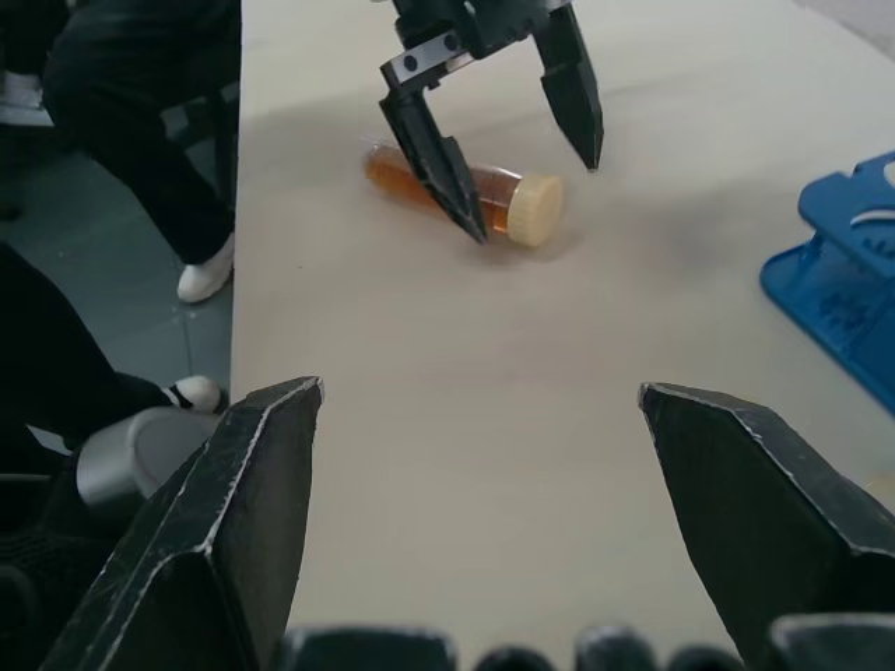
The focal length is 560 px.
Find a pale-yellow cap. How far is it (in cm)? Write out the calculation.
Location: (536, 206)
Edge pixels: (527, 244), (544, 176)
Size in pixels = sqrt((544 - 527)^2 + (244 - 176)^2) = 70 px
True size ≈ 3.0 cm
Depth = focal length * true size / size in pixels = 560 * 3.0 / 70 = 24.0 cm
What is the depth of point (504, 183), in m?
0.244
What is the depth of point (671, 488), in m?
0.091
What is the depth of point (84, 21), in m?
0.899
